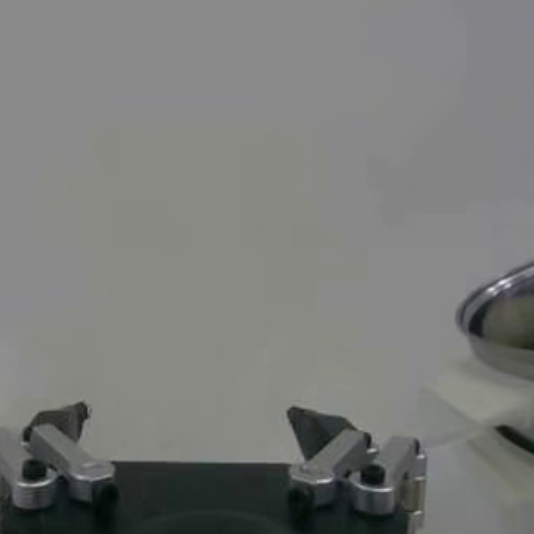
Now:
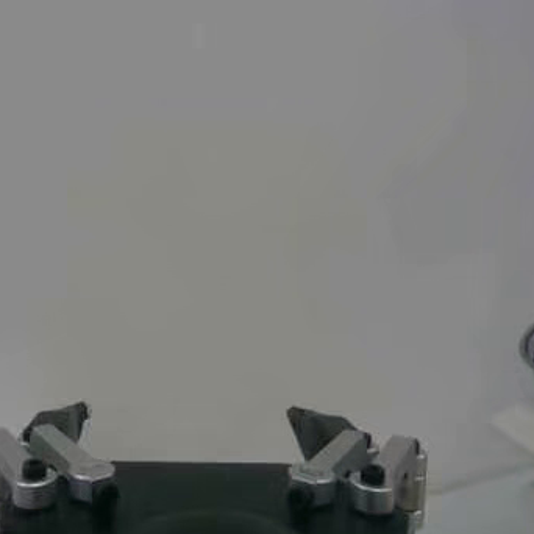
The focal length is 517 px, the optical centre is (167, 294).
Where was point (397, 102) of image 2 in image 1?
[348, 81]
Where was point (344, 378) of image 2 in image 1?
[300, 352]
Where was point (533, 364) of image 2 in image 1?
[467, 332]
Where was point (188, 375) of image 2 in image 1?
[149, 353]
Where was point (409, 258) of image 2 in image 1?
[361, 234]
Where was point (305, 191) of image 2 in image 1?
[260, 169]
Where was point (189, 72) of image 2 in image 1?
[145, 50]
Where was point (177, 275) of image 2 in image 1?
[136, 254]
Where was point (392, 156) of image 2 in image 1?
[344, 135]
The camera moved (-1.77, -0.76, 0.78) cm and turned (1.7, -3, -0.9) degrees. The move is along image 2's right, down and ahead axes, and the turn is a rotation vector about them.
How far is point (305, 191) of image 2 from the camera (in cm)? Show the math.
Match in image 1: (260, 169)
Lens distortion: small
With the camera's turn undone = (260, 169) rotated by (-1.7, 3, 0.9) degrees = (289, 186)
Disparity in x = 289 - 305 = -16 px
Pixels from centre = 289 - 167 = 122 px
Depth = (focal length · move right - pixels from centre · move ahead) / disparity = (517 · (-1.77) - 122 · 0.78) / (-16) = (-915.09 - 95.16) / (-16) = -1010.25 / (-16) = 63.1 cm
